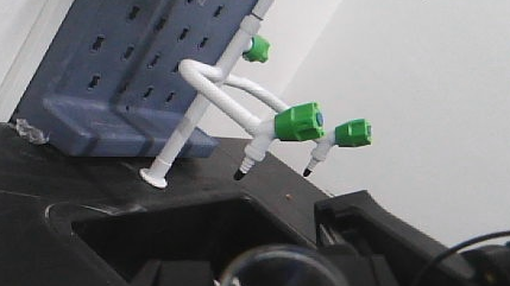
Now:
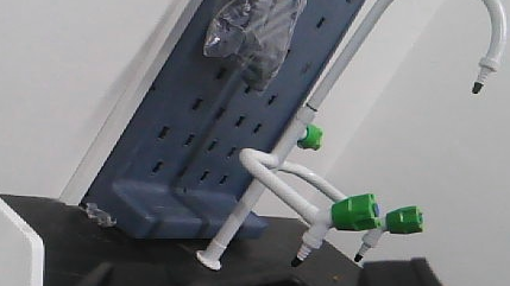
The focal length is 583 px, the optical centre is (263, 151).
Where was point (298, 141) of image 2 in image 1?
[244, 53]
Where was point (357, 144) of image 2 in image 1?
[311, 62]
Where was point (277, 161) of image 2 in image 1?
[221, 74]
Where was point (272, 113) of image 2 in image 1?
[219, 26]
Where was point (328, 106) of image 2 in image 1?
[278, 19]
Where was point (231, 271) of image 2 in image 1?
[177, 189]
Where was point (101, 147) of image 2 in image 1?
[28, 59]
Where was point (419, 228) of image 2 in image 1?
[367, 141]
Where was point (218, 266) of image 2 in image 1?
[163, 184]
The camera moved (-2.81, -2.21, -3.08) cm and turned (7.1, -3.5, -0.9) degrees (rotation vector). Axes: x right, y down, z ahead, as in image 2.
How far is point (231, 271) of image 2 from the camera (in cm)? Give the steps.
Match in image 1: (177, 189)
Lens distortion: small
Corrected for the turn = (177, 189) rotated by (-7.1, 3.5, 0.9) degrees = (211, 261)
Shift in x = 211 - 231 = -20 px
Pixels from centre = 211 - 263 = -52 px
Depth = (focal length * move right - pixels from centre * move ahead) / shift = (583 * (-2.81) - (-52) * (-3.08)) / (-20) = (-1638.23 - 160.16) / (-20) = -1798.39 / (-20) = 89.9 cm
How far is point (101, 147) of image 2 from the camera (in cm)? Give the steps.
Match in image 1: (28, 59)
Lens distortion: small
Corrected for the turn = (28, 59) rotated by (-7.1, 3.5, 0.9) degrees = (72, 130)
Shift in x = 72 - 101 = -29 px
Pixels from centre = 72 - 263 = -191 px
Depth = (focal length * move right - pixels from centre * move ahead) / shift = (583 * (-2.81) - (-191) * (-3.08)) / (-29) = (-1638.23 - 588.28) / (-29) = -2226.51 / (-29) = 76.8 cm
